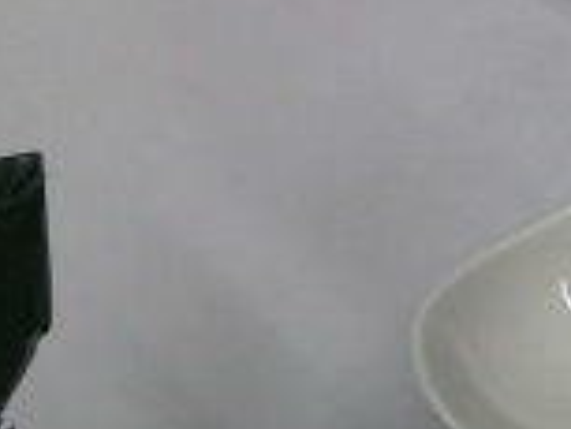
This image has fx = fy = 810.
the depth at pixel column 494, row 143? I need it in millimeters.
~175mm
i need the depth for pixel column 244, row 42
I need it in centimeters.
~20.2cm
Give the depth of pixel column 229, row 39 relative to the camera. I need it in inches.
~8.0in
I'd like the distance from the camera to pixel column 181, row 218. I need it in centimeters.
~17.1cm
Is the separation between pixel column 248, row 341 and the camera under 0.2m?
Yes
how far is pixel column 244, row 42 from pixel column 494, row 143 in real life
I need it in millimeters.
~68mm
